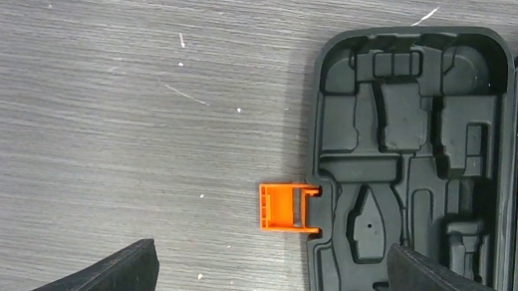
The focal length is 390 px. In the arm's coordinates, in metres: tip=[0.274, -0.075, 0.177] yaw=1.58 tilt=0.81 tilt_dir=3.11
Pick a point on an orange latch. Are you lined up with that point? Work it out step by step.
Orange latch: at (278, 210)
Going straight down, the gripper lands at: (264, 211)
Offset right in the image ≈ 0.011 m
Offset up in the image ≈ 0.001 m
Image right, in the arm's axes = (cos(yaw), sin(yaw)) = (cos(1.58), sin(1.58)) = (-0.009, 1.000)
Image up, in the arm's axes = (-sin(yaw), cos(yaw)) = (-1.000, -0.009)
Move = offset right × image right + offset up × image up = 0.011 × (-0.009, 1.000) + 0.001 × (-1.000, -0.009) = (-0.001, 0.011) m
New position = tip + move = (0.274, -0.075) + (-0.001, 0.011) = (0.273, -0.064) m
Distance to move = √((-0.001)² + 0.011²) = 0.011 m
Lined up (within 0.02 m)? 0.011 < 0.02, so yes
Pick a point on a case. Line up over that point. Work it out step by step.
Case: at (452, 148)
Going straight down, the gripper lands at: (264, 211)
Offset right in the image ≈ 0.136 m
Offset up in the image ≈ 0.050 m
Image right, in the arm's axes = (cos(yaw), sin(yaw)) = (cos(1.58), sin(1.58)) = (-0.009, 1.000)
Image up, in the arm's axes = (-sin(yaw), cos(yaw)) = (-1.000, -0.009)
Move = offset right × image right + offset up × image up = 0.136 × (-0.009, 1.000) + 0.050 × (-1.000, -0.009) = (-0.051, 0.136) m
New position = tip + move = (0.274, -0.075) + (-0.051, 0.136) = (0.223, 0.061) m
Distance to move = √((-0.051)² + 0.136²) = 0.145 m
Lined up to begin with (within 0.02 m)? 0.145 ≥ 0.02, so no
